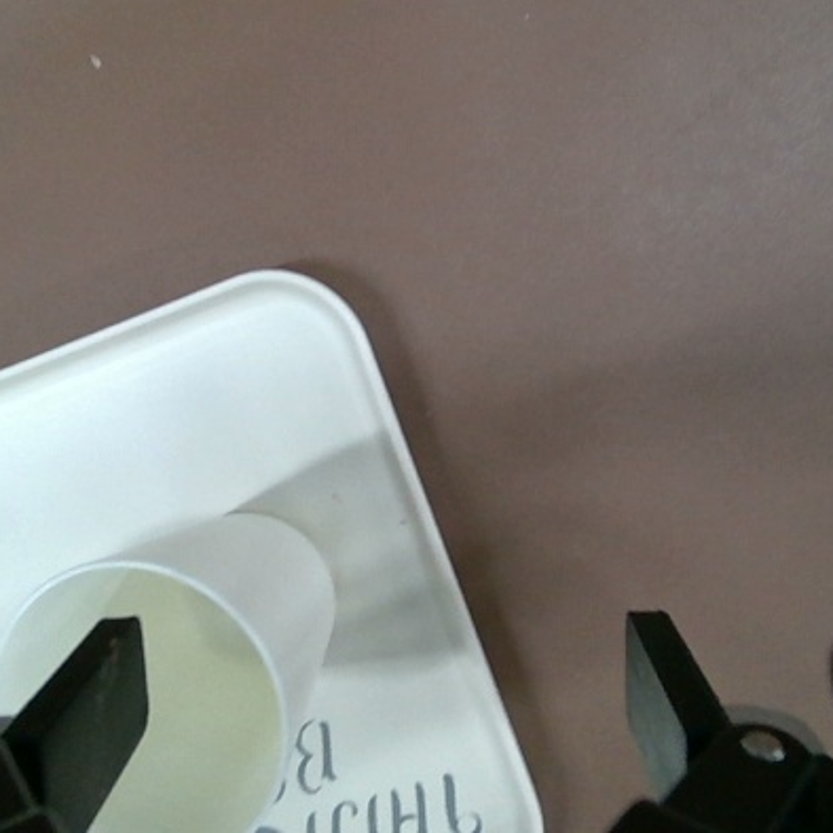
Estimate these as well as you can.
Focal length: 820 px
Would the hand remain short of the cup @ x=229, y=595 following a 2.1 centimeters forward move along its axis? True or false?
True.
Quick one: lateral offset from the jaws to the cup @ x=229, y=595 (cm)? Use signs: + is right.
-3.9
